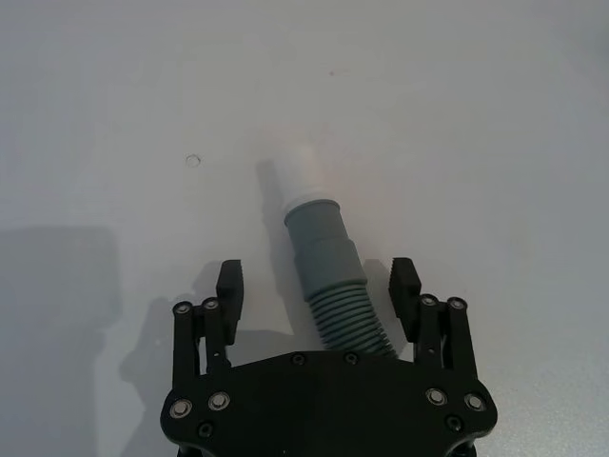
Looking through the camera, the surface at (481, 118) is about 8 inches away.
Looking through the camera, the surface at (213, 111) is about 8 inches away.
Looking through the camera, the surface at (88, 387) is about 6 inches away.
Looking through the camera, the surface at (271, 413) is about 4 inches away.
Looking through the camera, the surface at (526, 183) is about 8 inches away.
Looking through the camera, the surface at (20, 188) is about 8 inches away.
